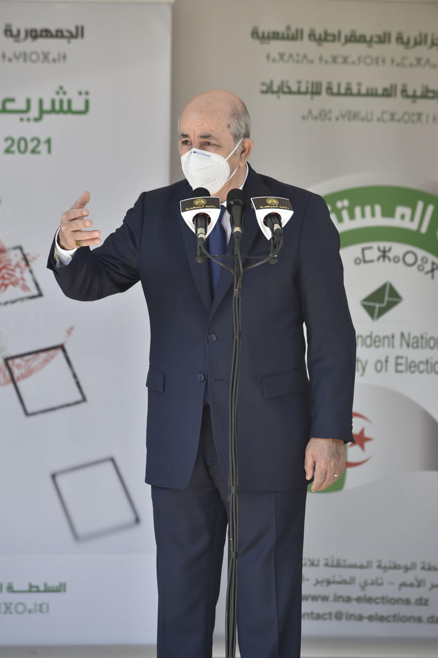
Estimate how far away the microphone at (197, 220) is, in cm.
614.8
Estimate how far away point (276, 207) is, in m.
6.157
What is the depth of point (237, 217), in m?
6.138
